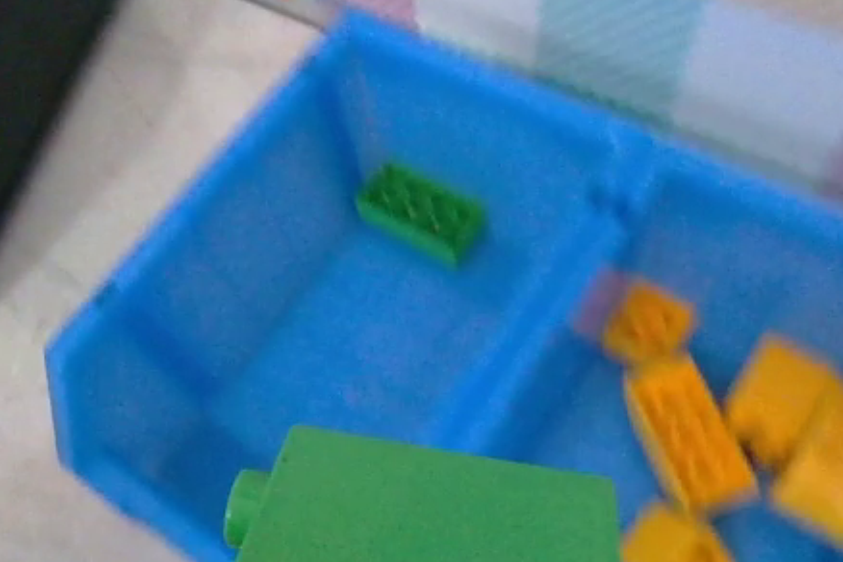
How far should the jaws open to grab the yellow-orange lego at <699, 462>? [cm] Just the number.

3.5

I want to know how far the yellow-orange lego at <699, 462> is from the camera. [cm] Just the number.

32.4

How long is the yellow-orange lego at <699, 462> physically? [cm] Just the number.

6.8

